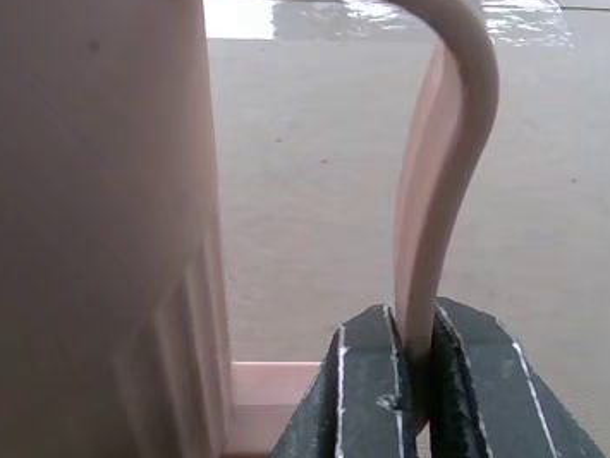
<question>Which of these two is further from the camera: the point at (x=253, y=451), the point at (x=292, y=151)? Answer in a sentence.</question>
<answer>Depth comparison of the point at (x=253, y=451) and the point at (x=292, y=151): the farther is the point at (x=292, y=151).</answer>
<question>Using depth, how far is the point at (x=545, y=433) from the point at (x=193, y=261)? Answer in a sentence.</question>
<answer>The 3D distance between the point at (x=545, y=433) and the point at (x=193, y=261) comes to 1.7 inches.</answer>
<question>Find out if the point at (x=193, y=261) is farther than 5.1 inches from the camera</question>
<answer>nope</answer>
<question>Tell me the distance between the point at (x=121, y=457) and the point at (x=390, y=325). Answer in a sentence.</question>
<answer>Between the point at (x=121, y=457) and the point at (x=390, y=325), the distance is 1.4 inches.</answer>
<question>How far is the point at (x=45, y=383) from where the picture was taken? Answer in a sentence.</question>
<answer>The point at (x=45, y=383) lies at roughly 2.7 inches from the camera.</answer>
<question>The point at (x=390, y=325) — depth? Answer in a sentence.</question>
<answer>The z-distance from the camera to the point at (x=390, y=325) is 3.2 inches.</answer>
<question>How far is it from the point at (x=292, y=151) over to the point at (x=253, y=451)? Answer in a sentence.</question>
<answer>Between the point at (x=292, y=151) and the point at (x=253, y=451), the distance is 3.9 inches.</answer>
